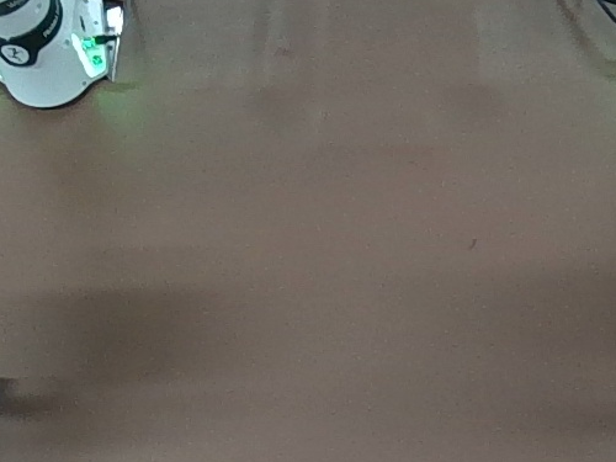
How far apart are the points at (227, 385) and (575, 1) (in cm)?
85.6
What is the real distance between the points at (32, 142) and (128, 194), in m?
0.19
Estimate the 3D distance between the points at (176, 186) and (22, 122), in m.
0.28
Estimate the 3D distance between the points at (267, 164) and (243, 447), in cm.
44.6
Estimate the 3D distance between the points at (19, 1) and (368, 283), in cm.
61.6
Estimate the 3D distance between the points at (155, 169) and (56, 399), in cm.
38.4
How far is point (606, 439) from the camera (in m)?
1.09
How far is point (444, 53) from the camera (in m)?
1.30
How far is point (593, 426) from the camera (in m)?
1.10
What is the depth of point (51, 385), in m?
1.14
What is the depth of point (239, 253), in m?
1.20
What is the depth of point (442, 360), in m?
1.13
